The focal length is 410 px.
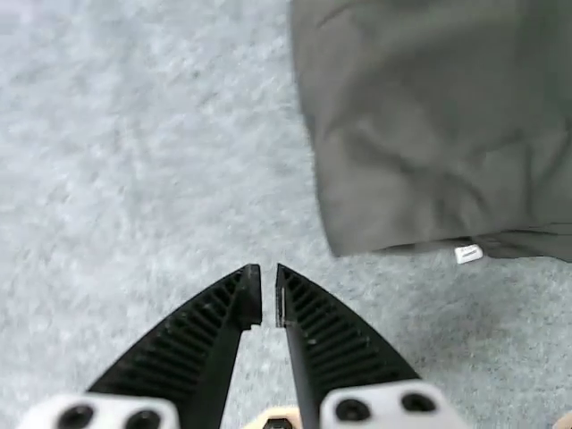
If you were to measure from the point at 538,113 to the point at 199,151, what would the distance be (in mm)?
196

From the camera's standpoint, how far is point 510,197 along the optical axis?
244mm

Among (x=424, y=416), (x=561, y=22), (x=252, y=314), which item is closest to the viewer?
(x=424, y=416)

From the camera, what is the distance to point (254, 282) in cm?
12.7

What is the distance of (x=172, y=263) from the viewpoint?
26.3 cm

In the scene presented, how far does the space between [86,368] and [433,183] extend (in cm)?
26.4

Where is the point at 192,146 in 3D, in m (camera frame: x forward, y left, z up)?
(0.243, 0.050, 0.039)

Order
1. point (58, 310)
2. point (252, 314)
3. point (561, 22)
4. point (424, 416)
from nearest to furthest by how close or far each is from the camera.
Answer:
1. point (424, 416)
2. point (252, 314)
3. point (561, 22)
4. point (58, 310)

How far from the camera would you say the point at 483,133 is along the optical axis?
23.6 cm

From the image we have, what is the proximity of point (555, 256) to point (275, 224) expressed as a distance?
0.573 feet

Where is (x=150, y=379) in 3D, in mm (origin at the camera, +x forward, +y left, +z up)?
(83, 26, -34)

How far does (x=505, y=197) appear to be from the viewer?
0.802 feet

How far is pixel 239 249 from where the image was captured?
259 mm

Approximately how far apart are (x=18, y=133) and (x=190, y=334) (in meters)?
0.211

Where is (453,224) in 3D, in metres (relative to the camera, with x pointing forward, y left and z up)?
(0.250, -0.108, -0.009)

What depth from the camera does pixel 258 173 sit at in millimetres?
246

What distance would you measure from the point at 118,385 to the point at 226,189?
0.175 m

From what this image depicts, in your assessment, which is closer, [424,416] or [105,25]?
[424,416]

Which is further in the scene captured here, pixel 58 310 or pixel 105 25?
pixel 58 310

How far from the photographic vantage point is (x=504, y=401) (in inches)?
11.01

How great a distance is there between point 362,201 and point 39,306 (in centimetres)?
22.5

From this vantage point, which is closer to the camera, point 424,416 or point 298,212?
point 424,416

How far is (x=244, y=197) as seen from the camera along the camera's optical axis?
250 millimetres
